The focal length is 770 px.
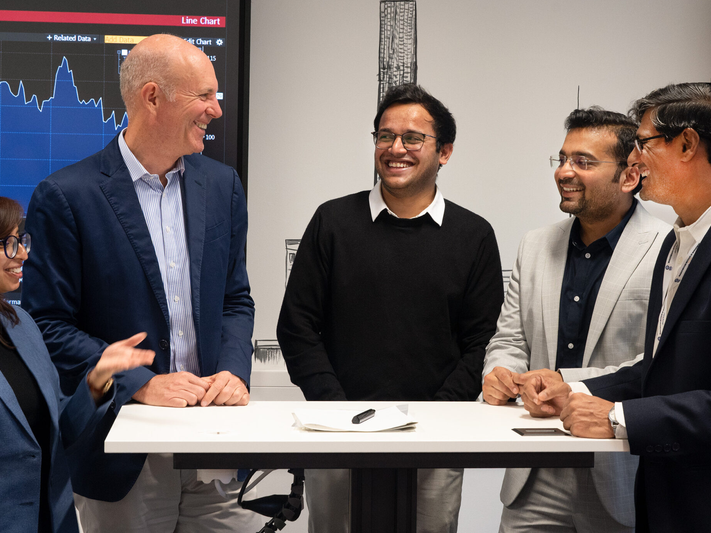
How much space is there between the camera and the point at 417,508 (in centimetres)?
258

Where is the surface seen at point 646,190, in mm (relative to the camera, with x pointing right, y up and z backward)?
(769, 202, -2024)

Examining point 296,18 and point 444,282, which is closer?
point 444,282

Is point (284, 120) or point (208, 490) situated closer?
point (208, 490)

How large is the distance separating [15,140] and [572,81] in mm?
2421

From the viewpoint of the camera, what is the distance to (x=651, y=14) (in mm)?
3458

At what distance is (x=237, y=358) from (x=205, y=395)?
1.12ft

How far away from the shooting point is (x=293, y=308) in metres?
2.68

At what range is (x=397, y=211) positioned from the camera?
279cm

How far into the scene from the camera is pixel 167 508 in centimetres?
230

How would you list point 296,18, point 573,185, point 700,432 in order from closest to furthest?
point 700,432, point 573,185, point 296,18

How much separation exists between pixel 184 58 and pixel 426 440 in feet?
4.65

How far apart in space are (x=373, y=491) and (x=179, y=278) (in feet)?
3.02

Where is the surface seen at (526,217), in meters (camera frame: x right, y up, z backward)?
(0.78, 0.22, -3.47)

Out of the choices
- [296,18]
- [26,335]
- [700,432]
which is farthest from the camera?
[296,18]

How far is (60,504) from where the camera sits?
204 cm

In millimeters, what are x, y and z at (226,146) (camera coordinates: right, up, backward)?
(-540, 502, -3206)

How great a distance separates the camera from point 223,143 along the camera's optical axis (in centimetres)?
320

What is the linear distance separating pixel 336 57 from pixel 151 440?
2186 mm

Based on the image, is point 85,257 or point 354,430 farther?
point 85,257

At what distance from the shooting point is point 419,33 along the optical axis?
3.37 metres

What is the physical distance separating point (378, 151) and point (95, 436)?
4.50ft

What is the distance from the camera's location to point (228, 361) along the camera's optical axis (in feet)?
7.79
